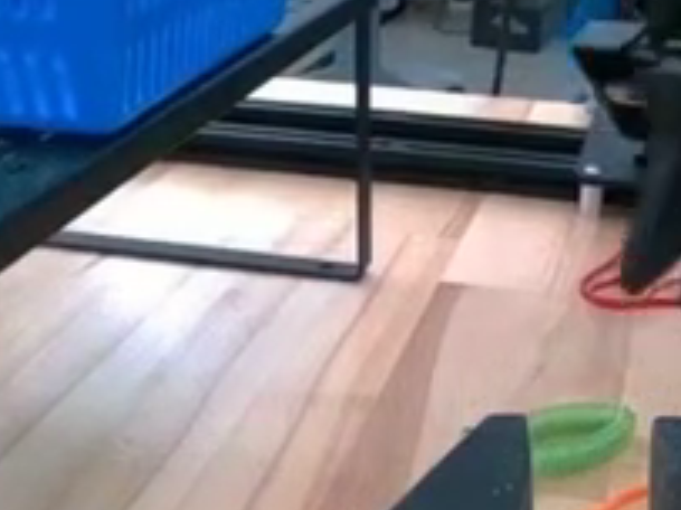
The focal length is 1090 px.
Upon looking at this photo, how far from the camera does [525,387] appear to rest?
0.424 metres

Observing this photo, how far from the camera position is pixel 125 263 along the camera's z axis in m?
0.541

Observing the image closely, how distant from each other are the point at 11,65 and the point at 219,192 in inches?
13.78

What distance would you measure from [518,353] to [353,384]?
2.81 inches

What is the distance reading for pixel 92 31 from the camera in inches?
10.30

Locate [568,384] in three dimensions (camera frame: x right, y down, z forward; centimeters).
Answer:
(9.2, 5.2, 42.5)

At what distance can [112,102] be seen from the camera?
0.275 meters

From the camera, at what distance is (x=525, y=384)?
42.6 cm

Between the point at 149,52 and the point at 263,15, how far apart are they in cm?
7.9

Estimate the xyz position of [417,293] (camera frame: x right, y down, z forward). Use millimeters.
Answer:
(37, 18, 501)

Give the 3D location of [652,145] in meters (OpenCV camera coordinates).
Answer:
(0.110, -0.038, 0.370)

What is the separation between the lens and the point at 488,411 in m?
0.410

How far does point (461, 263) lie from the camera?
0.530 meters

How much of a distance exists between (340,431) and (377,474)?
0.030 m

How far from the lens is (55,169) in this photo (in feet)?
0.856

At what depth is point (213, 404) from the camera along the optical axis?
1.389 feet

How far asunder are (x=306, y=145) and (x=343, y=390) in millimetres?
246

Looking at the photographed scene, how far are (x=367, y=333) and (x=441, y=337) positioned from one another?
3.2 centimetres
